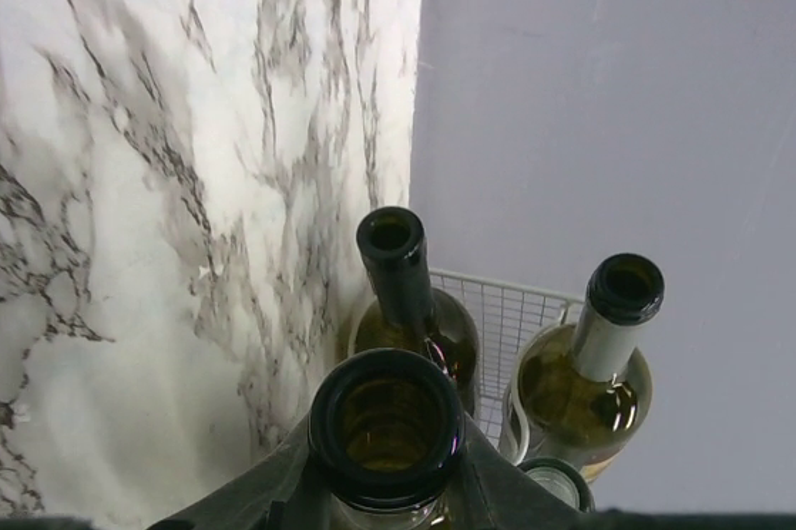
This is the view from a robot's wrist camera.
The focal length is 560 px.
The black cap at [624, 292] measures 2.8 cm across.
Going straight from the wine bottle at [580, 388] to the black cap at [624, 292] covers 7.8 cm.
